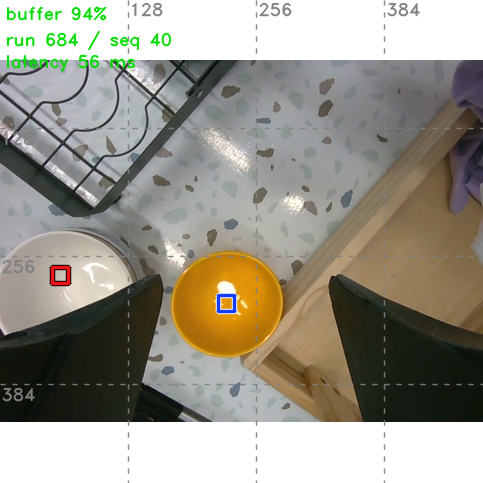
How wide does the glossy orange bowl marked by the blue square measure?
11.1 centimetres.
